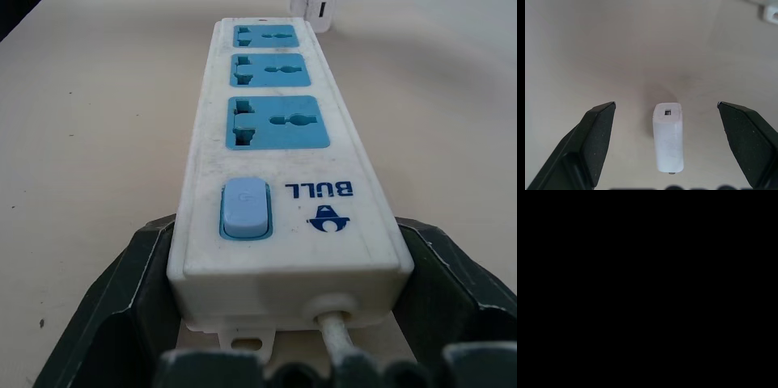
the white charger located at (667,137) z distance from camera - 128 millimeters.
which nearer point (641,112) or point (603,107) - Point (603,107).
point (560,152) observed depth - 59 millimeters.
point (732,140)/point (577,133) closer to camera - Point (577,133).
